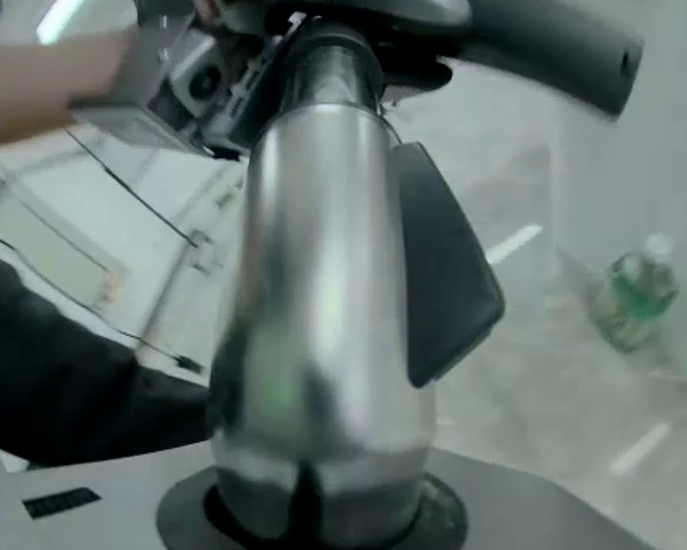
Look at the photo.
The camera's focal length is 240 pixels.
Query: Depth estimate for the surface at (489, 123), please. Use inches.
Result: 36.7 inches.
Query: quick check: the surface at (508, 320) or the surface at (508, 141) closer to cam?
Result: The surface at (508, 320).
Query: Who is nearer to the camera, the surface at (497, 360) or the surface at (454, 167)?
Result: The surface at (497, 360).
Query: What distance separates the surface at (454, 167) from the surface at (529, 309)? Use inches.
Result: 24.9 inches.
Query: Give me the range from the camera to the surface at (529, 309). Use inches.
Result: 16.1 inches.
Query: Estimate how far from the lens the surface at (486, 194) is. Use inches.
Result: 26.3 inches.
Query: Could you tell me how far apart the surface at (508, 141) and the surface at (486, 194) really are? Use inches.
Result: 13.7 inches.
